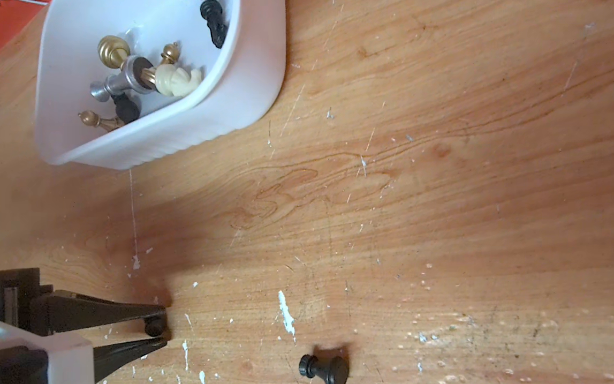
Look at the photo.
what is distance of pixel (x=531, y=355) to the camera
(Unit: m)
0.157 meters from the camera.

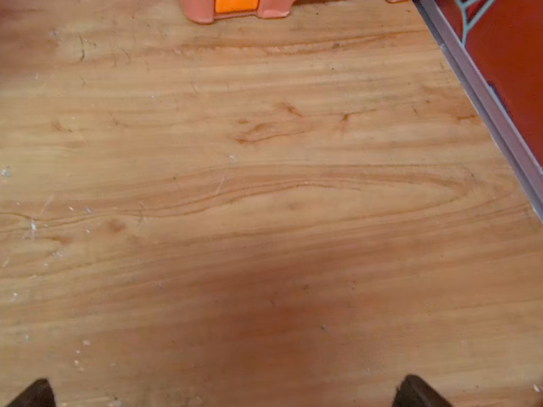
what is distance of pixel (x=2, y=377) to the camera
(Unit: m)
0.155 meters from the camera.

